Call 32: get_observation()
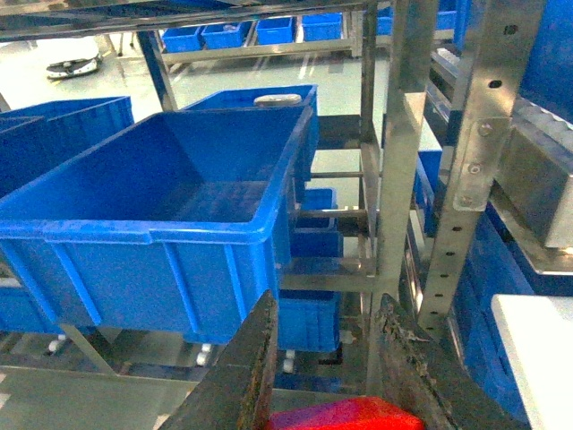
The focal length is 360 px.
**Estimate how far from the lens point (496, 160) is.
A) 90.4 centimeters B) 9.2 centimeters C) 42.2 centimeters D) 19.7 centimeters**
C)

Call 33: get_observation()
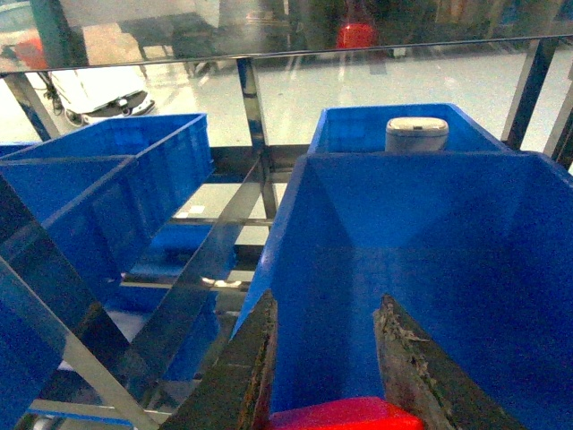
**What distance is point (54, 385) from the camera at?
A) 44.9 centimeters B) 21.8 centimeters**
A)

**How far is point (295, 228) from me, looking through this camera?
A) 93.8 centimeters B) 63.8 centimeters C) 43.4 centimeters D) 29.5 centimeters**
C)

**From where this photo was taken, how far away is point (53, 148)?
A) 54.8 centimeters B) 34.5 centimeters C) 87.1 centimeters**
C)

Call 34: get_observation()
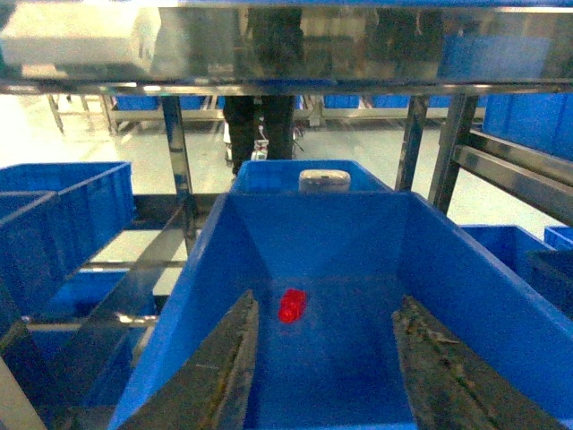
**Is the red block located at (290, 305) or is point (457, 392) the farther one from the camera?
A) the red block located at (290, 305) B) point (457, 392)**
A)

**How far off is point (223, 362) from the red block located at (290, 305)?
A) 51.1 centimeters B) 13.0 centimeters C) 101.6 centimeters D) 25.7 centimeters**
A)

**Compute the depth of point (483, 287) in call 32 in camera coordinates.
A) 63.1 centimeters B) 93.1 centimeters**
A)

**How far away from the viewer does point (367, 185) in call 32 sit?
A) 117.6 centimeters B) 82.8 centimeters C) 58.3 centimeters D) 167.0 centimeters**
B)

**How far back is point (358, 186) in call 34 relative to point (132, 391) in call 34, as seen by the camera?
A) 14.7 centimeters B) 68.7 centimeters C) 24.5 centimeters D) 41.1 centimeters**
B)

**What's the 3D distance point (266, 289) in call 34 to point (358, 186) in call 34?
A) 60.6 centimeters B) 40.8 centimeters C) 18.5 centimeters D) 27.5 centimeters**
B)

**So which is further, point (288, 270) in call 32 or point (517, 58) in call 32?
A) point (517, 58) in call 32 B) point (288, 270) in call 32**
B)

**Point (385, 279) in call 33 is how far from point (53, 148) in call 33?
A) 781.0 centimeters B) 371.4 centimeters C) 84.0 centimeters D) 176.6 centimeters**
C)

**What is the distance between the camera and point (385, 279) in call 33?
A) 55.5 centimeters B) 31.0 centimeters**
A)

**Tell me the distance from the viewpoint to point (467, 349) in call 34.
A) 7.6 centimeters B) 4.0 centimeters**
A)

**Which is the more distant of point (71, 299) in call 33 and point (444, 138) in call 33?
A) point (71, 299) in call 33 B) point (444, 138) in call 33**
B)

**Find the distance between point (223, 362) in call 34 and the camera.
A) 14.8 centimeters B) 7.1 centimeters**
B)

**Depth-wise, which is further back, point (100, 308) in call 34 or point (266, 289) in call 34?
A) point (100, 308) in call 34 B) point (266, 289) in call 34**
B)

